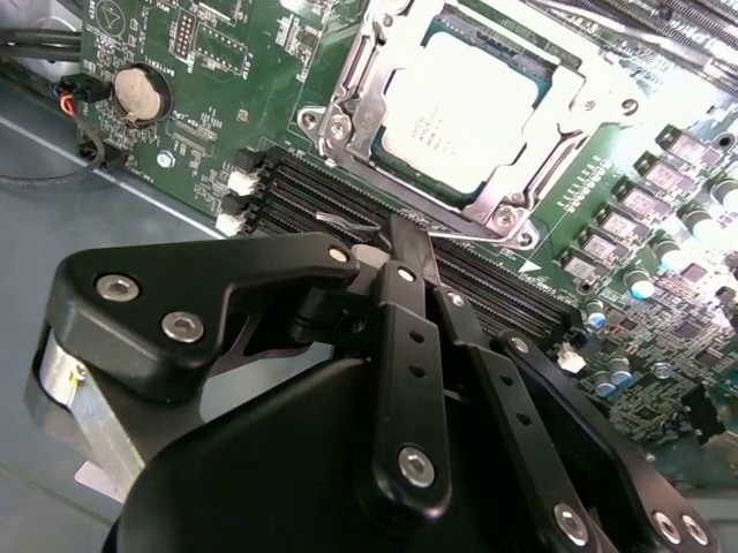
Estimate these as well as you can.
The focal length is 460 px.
**Any idea how far the round coin battery near (140, 95) is from pixel (654, 320)?
[A] 36.6 cm
[B] 59.7 cm
[C] 22.5 cm
[D] 13.8 cm**
[C]

**Is the thin metal lever near (336, 218) set back farther from the camera than the cpu near (461, 115)?
[A] Yes
[B] No**
[A]

**Tell me which of the round coin battery near (140, 95) and pixel (30, 532) is more distant from the lens.
[A] pixel (30, 532)
[B] the round coin battery near (140, 95)**
[B]

**Is pixel (374, 400) in excess of 6 cm from the lens?
[A] No
[B] Yes**
[B]

**Work out how far pixel (654, 320) is from the camera's viewpoint.
[A] 4.5 cm
[B] 18.3 cm
[C] 7.2 cm
[D] 11.5 cm**
[B]

**Give me the depth of pixel (665, 272).
[A] 36.8 cm
[B] 8.0 cm
[C] 17.1 cm**
[C]

**Could you estimate how far pixel (315, 226) is from the camera?
[A] 9.8 cm
[B] 19.5 cm
[C] 13.8 cm**
[B]

